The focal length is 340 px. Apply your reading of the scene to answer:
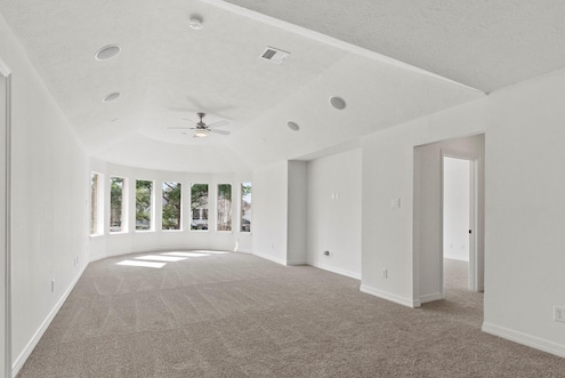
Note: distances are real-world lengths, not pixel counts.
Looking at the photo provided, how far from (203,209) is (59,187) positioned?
673 cm

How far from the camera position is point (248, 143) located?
26.4 feet

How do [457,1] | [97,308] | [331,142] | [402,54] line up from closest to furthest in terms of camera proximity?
[457,1] < [402,54] < [97,308] < [331,142]

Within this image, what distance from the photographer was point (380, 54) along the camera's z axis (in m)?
2.85

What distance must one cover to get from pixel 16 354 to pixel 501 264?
426 centimetres

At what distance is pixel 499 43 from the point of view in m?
2.66

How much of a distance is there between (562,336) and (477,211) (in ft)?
8.26

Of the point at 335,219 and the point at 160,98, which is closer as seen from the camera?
the point at 160,98

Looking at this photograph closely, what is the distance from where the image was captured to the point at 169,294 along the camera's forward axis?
4911 mm

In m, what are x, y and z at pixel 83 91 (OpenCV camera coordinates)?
(-2.26, -1.10, 3.94)

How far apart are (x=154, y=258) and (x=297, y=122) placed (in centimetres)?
512

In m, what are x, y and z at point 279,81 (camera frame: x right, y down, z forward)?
(-0.05, -1.44, 4.72)

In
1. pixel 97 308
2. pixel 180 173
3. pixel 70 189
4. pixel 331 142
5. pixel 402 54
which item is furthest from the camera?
pixel 180 173

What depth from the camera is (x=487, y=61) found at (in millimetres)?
2923

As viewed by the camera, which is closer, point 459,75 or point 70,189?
point 459,75

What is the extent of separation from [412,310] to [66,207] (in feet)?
15.9

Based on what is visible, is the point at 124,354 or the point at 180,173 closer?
the point at 124,354

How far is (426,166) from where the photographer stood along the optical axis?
15.6ft

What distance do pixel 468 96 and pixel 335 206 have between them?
3.65 m

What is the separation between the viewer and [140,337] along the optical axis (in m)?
3.20

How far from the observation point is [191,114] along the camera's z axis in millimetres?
6357

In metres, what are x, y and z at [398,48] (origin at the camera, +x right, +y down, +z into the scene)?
(0.89, -1.07, 2.70)

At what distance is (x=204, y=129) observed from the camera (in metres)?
6.24
